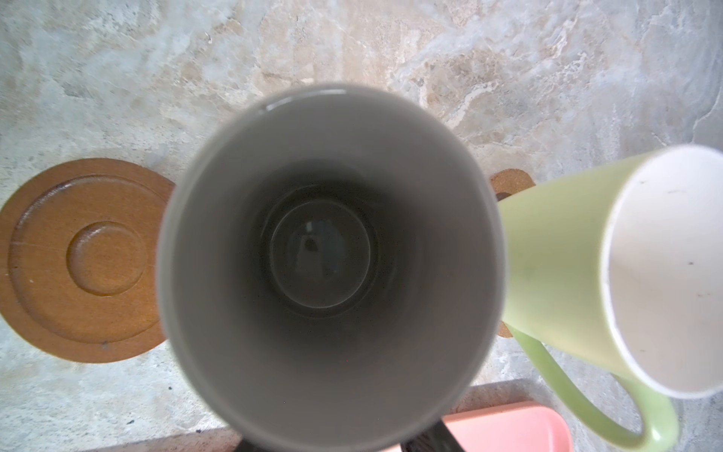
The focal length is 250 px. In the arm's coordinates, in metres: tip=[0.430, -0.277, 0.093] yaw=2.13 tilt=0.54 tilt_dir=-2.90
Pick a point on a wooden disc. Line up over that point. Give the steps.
Wooden disc: pixel (81, 217)
Going straight down, the gripper lands at: (324, 324)
Error right in the picture ~ -0.140 m
Error up in the picture ~ 0.067 m
Picture right, in the arm's axes = (cos(yaw), sin(yaw)) = (cos(2.13), sin(2.13)) = (-0.531, 0.848)
Picture up, in the arm's axes = (-sin(yaw), cos(yaw)) = (-0.848, -0.531)
Move = error right * picture right + error up * picture up = -0.140 * (-0.531, 0.848) + 0.067 * (-0.848, -0.531) = (0.018, -0.154) m
New position = tip + move = (0.430, -0.277) + (0.018, -0.154) = (0.448, -0.431) m
Distance to move = sqrt(0.018**2 + (-0.154)**2) = 0.155 m
Lined up before moving (within 0.02 m)? 0.155 >= 0.02, so no
